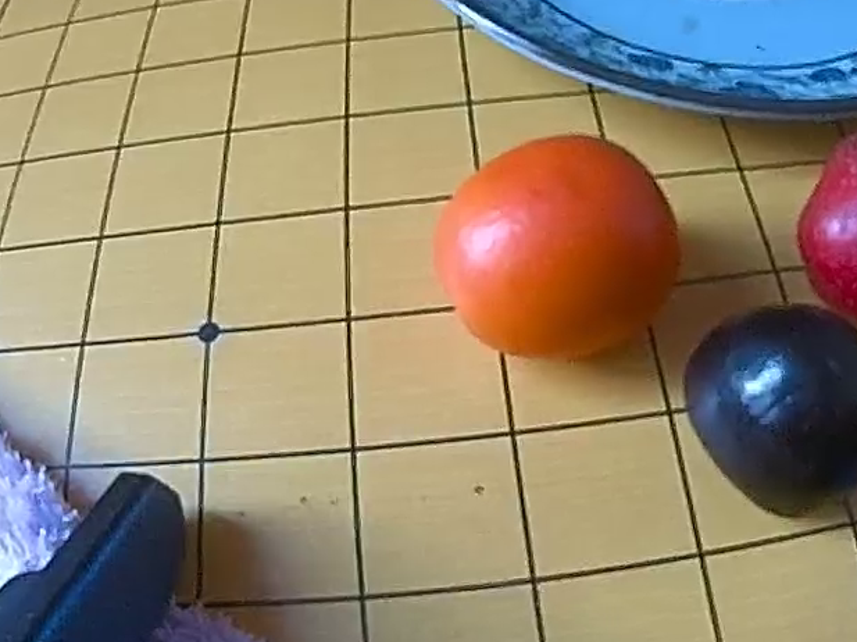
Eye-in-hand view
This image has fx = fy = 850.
Prompt: If the orange tomato-like fruit at (557, 246) tows the dark plum at (786, 406) behind it, which way is the pair heading in the image, right or left?
[A] left [B] right
Response: A

Prompt: If the image is revealed gradually from the bottom up, which of the dark plum at (786, 406) or the orange tomato-like fruit at (557, 246) appears last?
[A] the dark plum [B] the orange tomato-like fruit
Response: B

